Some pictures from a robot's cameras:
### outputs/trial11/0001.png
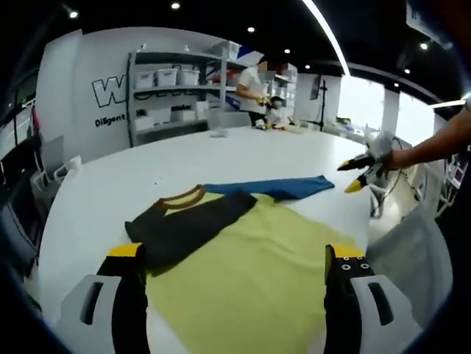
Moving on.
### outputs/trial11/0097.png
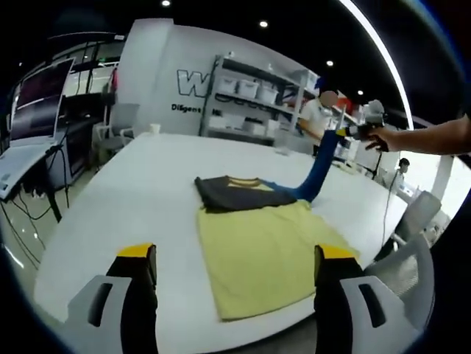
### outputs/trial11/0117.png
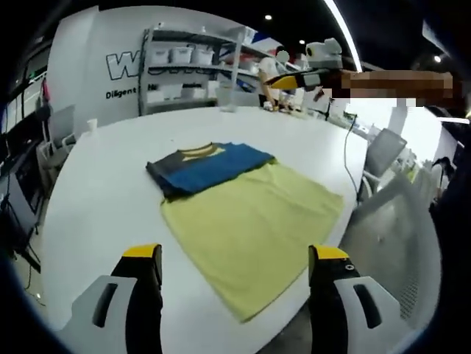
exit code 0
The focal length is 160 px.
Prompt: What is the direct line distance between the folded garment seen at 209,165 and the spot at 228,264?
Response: 261 mm.

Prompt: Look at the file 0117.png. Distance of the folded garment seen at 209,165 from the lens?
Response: 397 mm.

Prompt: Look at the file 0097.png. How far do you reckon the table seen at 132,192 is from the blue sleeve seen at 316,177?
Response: 550 mm.

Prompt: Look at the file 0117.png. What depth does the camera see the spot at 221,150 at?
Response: 481 mm.

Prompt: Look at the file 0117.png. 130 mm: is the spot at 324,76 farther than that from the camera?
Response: Yep.

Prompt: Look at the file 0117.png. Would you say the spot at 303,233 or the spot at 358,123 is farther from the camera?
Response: The spot at 358,123.

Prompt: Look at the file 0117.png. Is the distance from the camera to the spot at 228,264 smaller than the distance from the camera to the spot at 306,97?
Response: Yep.

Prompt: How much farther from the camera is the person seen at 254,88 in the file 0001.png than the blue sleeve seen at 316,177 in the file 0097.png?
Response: 1113 mm.

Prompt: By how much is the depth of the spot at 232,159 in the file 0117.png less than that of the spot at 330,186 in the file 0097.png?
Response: 291 mm.

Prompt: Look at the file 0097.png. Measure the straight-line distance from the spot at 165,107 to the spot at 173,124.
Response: 337 mm.

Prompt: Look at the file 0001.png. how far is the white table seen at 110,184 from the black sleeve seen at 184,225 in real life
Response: 385 mm.

